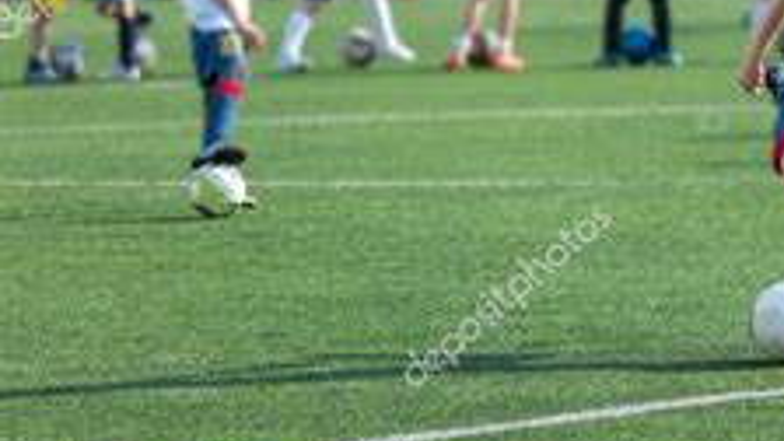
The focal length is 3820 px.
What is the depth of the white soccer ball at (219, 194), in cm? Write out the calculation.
Opposite edges: (188, 197), (252, 197)
True size ≈ 30.6 cm
Size in the image = 252 - 188 = 64 px
Distance from the camera = focal length · true size / size in the image = 3820 · 30.6 / 64 = 1826.4 cm
